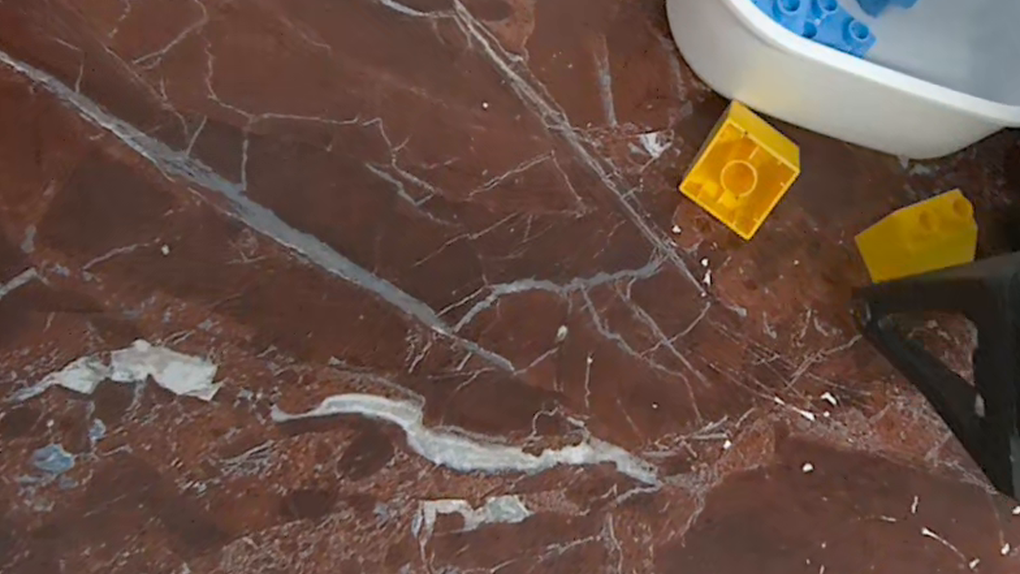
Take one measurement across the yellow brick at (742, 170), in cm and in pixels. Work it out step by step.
Actual span ≈ 3.7 cm
Opposite edges: (711, 213), (773, 128)
Apparent span = √((773 - 711)² + (213 - 128)²) = 105 px
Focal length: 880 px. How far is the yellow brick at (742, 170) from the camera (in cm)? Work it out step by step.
Depth = focal length · actual span / apparent span = 880 · 3.7 / 105 = 31.0 cm
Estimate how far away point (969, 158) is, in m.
0.368
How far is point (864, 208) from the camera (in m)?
0.348
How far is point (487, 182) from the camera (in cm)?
31.4
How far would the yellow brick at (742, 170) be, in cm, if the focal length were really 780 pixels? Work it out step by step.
Depth = focal length · actual span / apparent span = 780 · 3.7 / 105 = 27.5 cm
